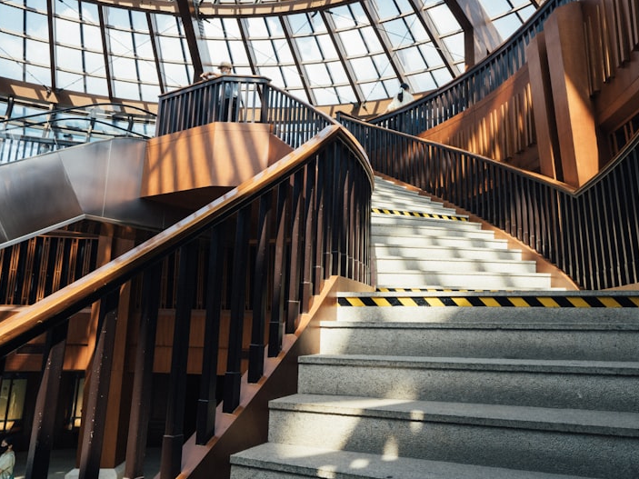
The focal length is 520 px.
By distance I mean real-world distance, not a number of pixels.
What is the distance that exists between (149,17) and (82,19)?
2106 mm

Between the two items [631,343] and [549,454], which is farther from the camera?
[631,343]

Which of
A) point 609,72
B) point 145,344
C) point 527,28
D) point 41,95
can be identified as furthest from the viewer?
point 41,95

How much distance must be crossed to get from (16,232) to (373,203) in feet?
13.5

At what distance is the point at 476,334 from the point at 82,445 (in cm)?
154

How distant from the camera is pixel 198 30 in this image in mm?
15612

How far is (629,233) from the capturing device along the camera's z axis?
334 cm

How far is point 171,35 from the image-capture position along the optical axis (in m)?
17.9

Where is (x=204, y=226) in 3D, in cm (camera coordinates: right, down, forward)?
(-38, -5, 178)

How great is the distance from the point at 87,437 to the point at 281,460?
610 mm

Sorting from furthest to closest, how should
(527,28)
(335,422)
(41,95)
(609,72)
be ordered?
(41,95), (527,28), (609,72), (335,422)

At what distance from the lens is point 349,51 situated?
1668 centimetres

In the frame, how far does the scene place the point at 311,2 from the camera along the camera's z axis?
15337 mm

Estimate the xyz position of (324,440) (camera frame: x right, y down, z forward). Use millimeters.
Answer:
(23, 745, 1971)

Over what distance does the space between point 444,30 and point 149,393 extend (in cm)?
1505

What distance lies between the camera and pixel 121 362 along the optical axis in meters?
9.95

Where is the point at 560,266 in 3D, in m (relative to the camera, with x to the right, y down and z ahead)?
(2.30, 0.26, 4.74)

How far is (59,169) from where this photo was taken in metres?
6.56

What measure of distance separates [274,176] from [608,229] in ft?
9.33

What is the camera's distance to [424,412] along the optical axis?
181 centimetres

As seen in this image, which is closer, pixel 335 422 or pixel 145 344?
pixel 145 344

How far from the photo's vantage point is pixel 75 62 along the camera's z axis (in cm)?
1820

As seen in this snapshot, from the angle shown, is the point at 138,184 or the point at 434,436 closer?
the point at 434,436
